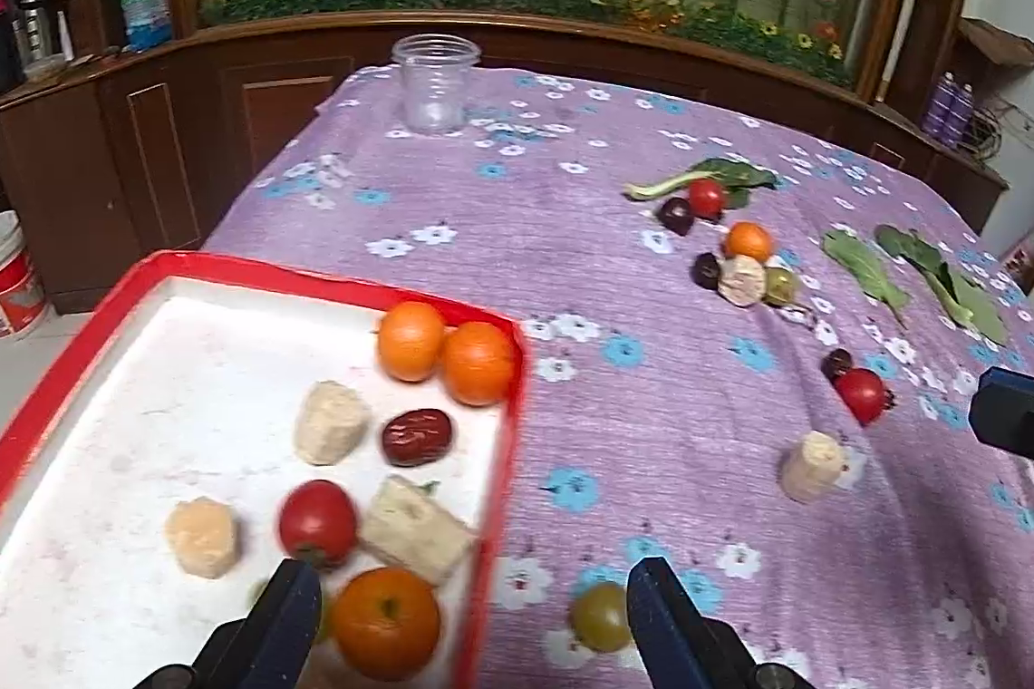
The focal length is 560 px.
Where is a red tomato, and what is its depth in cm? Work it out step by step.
Pixel: (316, 517)
Edges: (277, 524), (356, 524)
Size in pixels = 356 - 277 = 79 px
Actual size ≈ 2.7 cm
Depth = focal length * actual size / size in pixels = 560 * 2.7 / 79 = 19.1 cm
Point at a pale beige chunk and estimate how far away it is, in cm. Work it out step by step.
Pixel: (407, 529)
Edges: (369, 504), (458, 560)
Size in pixels = sqrt((458 - 369)^2 + (560 - 504)^2) = 105 px
Actual size ≈ 3.5 cm
Depth = focal length * actual size / size in pixels = 560 * 3.5 / 105 = 18.7 cm
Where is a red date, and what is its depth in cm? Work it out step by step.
Pixel: (421, 435)
Edges: (381, 440), (452, 434)
Size in pixels = sqrt((452 - 381)^2 + (440 - 434)^2) = 71 px
Actual size ≈ 2.9 cm
Depth = focal length * actual size / size in pixels = 560 * 2.9 / 71 = 22.9 cm
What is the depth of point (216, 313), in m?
0.27
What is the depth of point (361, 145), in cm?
44.3
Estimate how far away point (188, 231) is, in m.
1.37
